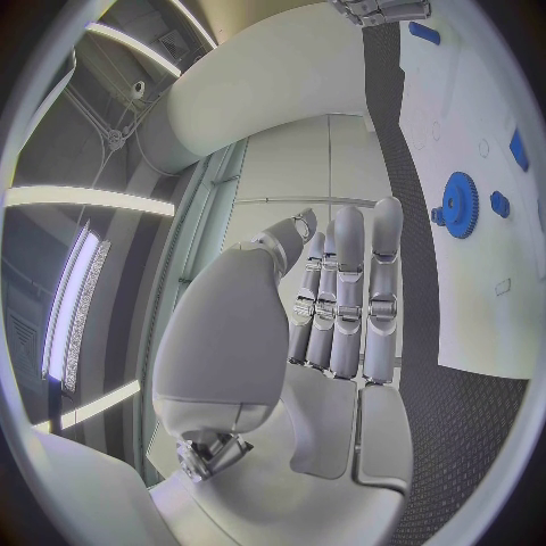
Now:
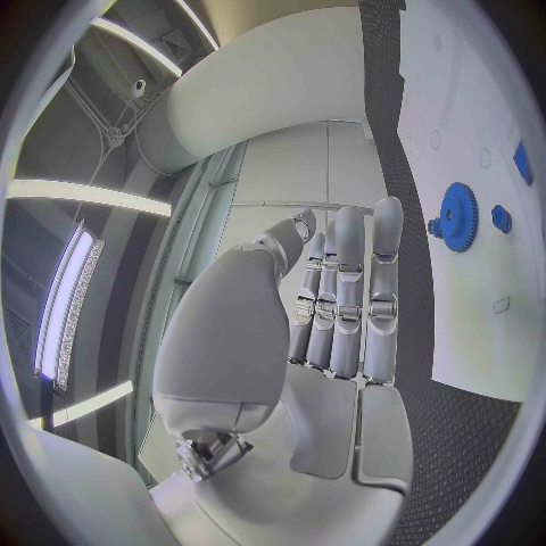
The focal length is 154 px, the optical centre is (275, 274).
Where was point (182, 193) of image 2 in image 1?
[184, 193]
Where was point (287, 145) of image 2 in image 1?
[288, 140]
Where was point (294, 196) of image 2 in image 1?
[296, 191]
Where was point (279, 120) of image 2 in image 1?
[279, 115]
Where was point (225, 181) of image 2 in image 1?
[227, 179]
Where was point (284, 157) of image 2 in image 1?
[286, 152]
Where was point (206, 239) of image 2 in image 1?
[210, 237]
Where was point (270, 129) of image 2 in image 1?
[271, 125]
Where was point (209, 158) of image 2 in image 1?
[210, 157]
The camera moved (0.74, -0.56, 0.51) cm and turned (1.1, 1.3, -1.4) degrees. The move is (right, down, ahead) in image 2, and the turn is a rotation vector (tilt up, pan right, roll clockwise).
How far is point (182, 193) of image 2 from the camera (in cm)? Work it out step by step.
Same point in image 1: (184, 193)
Lens distortion: too large to triangulate
Depth by eye: about 145.4 cm
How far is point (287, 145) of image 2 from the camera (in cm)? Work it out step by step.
Same point in image 1: (288, 140)
Lens distortion: too large to triangulate
Depth by eye: about 120.0 cm
